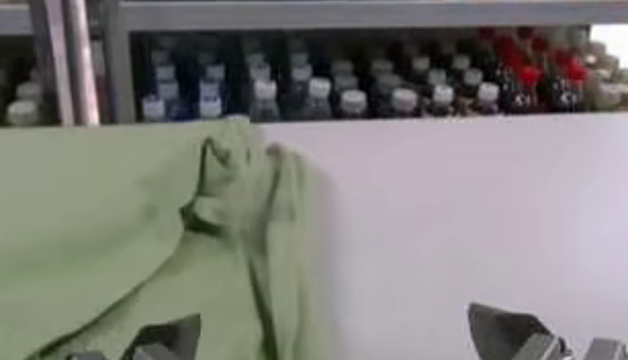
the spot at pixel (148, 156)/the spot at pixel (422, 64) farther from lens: The spot at pixel (422, 64).
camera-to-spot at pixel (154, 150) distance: 0.414 m.
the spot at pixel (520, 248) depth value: 0.347 m.
